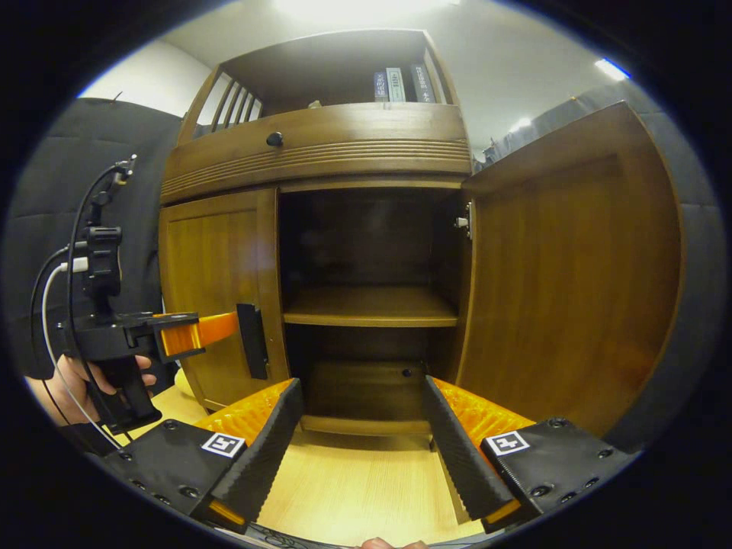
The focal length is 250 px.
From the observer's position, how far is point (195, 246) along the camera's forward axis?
34.9 centimetres

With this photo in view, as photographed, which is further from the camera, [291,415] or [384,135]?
[384,135]

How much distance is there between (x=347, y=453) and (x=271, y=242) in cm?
54.6

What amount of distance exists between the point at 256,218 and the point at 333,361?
0.583m

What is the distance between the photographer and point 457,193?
1.157ft

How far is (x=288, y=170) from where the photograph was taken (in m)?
0.325

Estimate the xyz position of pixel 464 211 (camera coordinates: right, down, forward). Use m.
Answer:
(0.143, -0.104, 0.324)

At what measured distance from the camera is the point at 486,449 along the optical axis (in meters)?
0.060

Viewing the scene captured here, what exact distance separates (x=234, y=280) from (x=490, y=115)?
1672 mm

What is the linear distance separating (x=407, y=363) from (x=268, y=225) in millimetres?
621

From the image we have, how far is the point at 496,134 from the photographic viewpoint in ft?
3.647

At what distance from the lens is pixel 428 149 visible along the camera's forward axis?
30.3 cm

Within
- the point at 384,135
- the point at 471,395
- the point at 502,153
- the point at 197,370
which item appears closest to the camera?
the point at 471,395

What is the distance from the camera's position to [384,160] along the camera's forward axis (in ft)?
1.023

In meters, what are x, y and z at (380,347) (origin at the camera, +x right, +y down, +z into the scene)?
(0.050, 0.274, 0.779)

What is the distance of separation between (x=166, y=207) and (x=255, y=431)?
49.5 centimetres

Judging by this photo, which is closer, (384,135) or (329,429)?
(384,135)

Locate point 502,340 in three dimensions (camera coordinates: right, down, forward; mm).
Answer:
(152, 82, 232)

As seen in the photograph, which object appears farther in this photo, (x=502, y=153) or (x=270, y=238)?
(x=502, y=153)

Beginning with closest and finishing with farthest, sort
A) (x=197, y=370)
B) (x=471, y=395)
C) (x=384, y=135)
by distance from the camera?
(x=471, y=395) < (x=384, y=135) < (x=197, y=370)

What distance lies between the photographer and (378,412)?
458mm

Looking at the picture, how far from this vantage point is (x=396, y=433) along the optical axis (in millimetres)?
400

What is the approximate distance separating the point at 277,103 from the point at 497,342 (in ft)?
2.818
